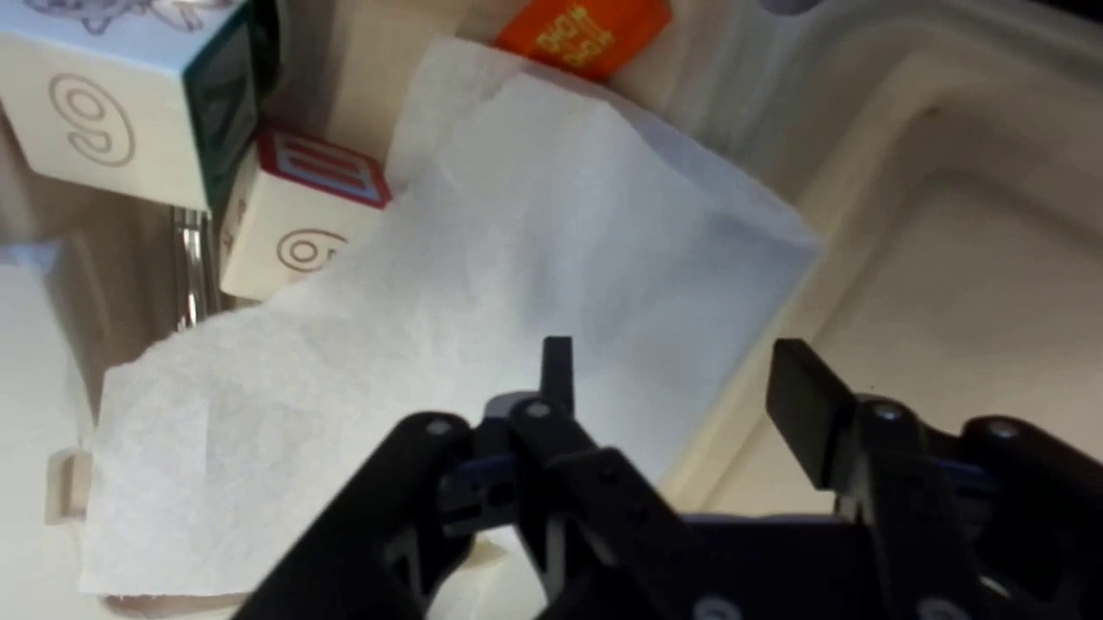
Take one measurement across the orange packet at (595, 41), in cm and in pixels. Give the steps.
Physical size ~ 3.7 cm
Edge pixels: (495, 41), (651, 41)
Apparent size = 651 - 495 = 156 px
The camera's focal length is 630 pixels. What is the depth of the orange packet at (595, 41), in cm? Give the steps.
Depth = focal length * physical size / apparent size = 630 * 3.7 / 156 = 14.9 cm
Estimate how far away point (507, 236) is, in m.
0.16
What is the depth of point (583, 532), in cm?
8.9
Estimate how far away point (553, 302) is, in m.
0.17
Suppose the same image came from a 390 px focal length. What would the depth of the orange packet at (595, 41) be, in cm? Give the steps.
Depth = focal length * physical size / apparent size = 390 * 3.7 / 156 = 9.2 cm
